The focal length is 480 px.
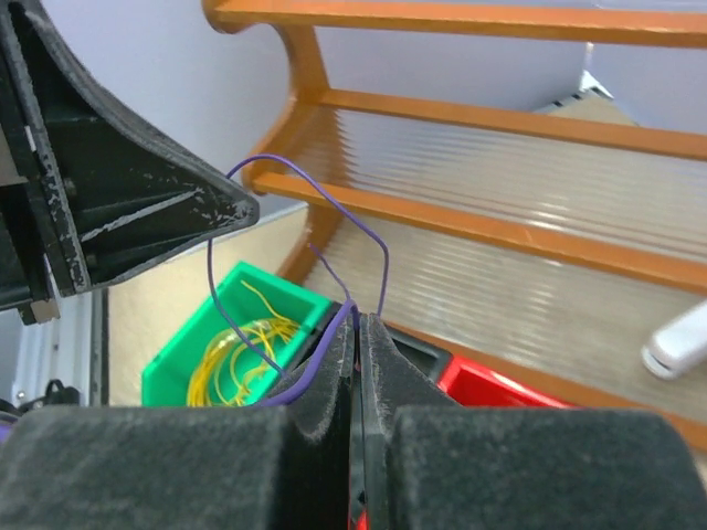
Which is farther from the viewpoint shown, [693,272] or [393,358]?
[693,272]

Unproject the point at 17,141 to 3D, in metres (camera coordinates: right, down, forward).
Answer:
(-0.094, -0.034, 0.135)

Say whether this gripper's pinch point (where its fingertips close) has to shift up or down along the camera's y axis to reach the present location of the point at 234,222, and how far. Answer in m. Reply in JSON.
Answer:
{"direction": "up", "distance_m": 0.037}

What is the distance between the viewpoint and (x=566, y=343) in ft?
1.459

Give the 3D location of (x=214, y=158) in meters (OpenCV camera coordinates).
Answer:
(-0.173, -0.133, 0.605)

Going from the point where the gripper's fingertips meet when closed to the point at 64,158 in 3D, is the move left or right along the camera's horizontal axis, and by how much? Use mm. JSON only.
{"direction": "left", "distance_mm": 94}

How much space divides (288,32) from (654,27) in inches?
11.55

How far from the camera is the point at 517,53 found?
629 mm

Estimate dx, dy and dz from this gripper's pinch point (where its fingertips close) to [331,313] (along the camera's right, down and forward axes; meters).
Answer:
(-0.020, 0.024, 0.271)

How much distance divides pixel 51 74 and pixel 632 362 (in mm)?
462

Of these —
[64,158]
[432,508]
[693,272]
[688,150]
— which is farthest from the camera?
[688,150]

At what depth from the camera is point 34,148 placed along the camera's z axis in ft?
0.461

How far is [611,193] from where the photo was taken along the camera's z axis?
52.4 cm

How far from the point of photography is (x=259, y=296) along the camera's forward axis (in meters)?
0.483

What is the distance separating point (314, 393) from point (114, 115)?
0.412 feet

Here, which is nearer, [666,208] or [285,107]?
[285,107]

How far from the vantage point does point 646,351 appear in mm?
395

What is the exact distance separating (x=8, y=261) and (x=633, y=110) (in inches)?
27.21

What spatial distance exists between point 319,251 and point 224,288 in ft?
0.445

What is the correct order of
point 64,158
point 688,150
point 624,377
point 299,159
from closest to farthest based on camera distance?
point 64,158, point 688,150, point 624,377, point 299,159

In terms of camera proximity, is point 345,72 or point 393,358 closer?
point 393,358

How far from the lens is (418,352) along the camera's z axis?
0.378 metres

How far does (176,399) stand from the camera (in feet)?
1.517

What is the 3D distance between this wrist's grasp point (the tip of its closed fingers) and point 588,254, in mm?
228

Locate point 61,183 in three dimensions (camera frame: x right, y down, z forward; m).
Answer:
(-0.093, -0.026, 0.153)

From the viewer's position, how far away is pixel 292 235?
60.7 cm

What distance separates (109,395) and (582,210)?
0.554 metres
